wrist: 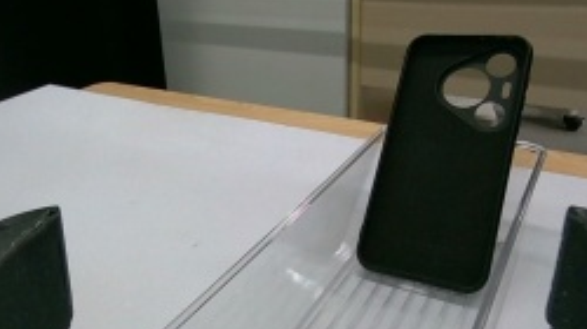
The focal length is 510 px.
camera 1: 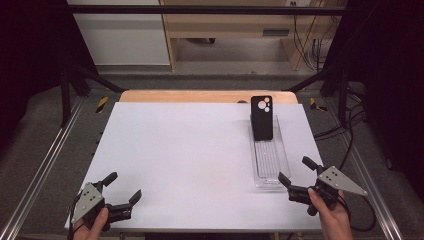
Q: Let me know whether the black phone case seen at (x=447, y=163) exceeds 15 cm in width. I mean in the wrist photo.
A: no
